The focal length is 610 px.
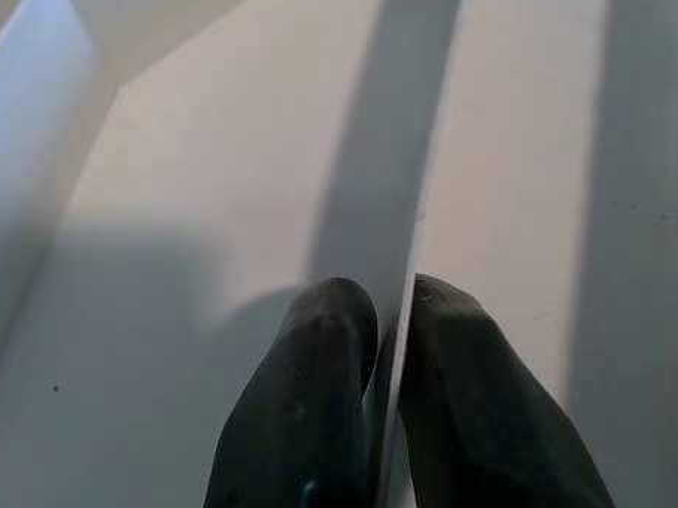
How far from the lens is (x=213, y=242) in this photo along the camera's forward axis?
128 millimetres

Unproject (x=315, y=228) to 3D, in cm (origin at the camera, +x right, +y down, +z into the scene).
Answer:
(-0.5, -0.5, 12.8)

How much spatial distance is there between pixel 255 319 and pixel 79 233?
4.5cm

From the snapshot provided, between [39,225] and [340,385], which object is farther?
[39,225]

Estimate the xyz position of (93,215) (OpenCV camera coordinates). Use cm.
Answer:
(-5.4, -0.9, 13.2)

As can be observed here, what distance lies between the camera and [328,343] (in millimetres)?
72

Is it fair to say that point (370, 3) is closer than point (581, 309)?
No

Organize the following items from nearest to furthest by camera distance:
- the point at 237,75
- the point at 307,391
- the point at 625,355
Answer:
the point at 307,391
the point at 625,355
the point at 237,75

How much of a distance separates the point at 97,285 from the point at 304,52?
7.5 cm

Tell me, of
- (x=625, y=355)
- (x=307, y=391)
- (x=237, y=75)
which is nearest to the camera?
(x=307, y=391)

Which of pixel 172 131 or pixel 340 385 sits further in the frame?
pixel 172 131

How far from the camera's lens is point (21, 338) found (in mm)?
120

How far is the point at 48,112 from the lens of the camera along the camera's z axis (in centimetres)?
12.6

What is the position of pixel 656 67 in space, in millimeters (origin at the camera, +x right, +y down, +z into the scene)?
(74, -44, 143)

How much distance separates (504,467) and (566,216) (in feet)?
0.238

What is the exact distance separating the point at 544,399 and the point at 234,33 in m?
0.122

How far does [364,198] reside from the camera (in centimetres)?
13.1

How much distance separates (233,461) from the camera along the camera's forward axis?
0.210ft

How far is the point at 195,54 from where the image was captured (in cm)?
15.0

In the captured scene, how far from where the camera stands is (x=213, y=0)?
0.498ft

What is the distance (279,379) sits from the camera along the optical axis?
0.228 feet
